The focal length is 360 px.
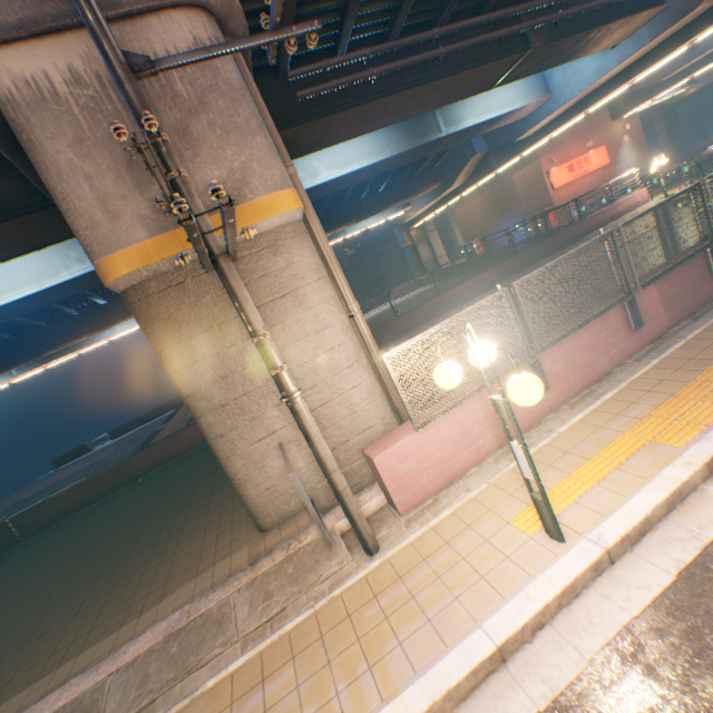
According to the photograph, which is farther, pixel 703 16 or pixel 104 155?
pixel 703 16

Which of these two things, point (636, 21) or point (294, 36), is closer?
point (294, 36)

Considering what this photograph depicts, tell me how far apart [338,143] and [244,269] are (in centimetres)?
889

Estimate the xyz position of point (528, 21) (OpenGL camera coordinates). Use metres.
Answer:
(5.84, 11.35, -12.09)

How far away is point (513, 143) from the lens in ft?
78.4

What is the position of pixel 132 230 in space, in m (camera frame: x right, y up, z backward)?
(-3.24, 1.83, -5.15)

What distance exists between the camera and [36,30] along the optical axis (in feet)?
15.3

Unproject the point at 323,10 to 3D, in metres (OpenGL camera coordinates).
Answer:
(-0.79, 8.33, -8.59)

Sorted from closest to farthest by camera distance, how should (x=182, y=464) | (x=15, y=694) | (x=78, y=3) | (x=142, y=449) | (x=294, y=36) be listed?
(x=78, y=3) < (x=294, y=36) < (x=15, y=694) < (x=182, y=464) < (x=142, y=449)

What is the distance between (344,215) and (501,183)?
15.7 m

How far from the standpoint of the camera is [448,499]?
195 inches

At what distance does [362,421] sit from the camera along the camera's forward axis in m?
6.42

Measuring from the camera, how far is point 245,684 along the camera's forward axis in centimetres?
373

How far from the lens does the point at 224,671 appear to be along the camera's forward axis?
4004mm

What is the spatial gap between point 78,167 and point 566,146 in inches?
1392

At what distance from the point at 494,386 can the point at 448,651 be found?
3404 millimetres

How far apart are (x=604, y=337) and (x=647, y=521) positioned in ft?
11.5

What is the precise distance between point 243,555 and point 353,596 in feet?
7.66

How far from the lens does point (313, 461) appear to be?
617cm

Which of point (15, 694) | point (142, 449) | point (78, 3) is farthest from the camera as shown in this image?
point (142, 449)

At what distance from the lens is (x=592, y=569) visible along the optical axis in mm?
3322

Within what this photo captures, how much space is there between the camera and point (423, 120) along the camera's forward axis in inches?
667

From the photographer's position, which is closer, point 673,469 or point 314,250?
point 673,469
